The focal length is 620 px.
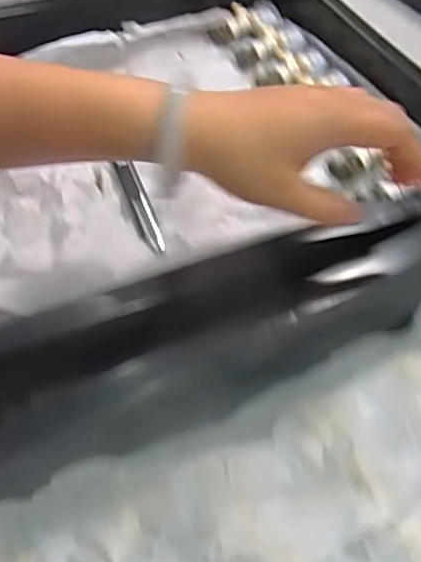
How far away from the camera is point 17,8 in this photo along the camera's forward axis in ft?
1.519

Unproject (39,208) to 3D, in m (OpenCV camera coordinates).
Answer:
(-0.117, -0.050, 0.411)

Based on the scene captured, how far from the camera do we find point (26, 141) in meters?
0.304

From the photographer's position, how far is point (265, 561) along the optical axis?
1.079ft

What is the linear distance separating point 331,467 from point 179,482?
7.9cm

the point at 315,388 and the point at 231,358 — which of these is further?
the point at 315,388

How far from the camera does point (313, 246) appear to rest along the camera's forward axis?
0.355 m

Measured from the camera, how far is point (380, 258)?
1.165 ft

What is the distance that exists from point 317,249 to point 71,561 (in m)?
0.196

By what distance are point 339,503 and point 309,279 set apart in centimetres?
10.7

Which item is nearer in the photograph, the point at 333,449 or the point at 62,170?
the point at 333,449

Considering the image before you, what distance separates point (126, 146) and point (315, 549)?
210mm

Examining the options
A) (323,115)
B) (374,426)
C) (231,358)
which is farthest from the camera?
(374,426)

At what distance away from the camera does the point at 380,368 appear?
386mm

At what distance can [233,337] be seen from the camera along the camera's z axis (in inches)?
12.89

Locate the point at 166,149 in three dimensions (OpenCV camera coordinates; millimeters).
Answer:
(-22, -67, 303)

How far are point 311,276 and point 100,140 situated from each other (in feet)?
0.437

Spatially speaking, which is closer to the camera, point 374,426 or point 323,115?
point 323,115

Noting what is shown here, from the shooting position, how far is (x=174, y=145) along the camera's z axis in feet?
0.987

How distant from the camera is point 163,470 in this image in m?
0.334

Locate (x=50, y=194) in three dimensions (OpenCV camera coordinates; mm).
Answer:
(-111, -60, 413)

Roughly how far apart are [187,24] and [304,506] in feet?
1.271

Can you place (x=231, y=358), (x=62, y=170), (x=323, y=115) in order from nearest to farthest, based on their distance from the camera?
(x=323, y=115)
(x=231, y=358)
(x=62, y=170)
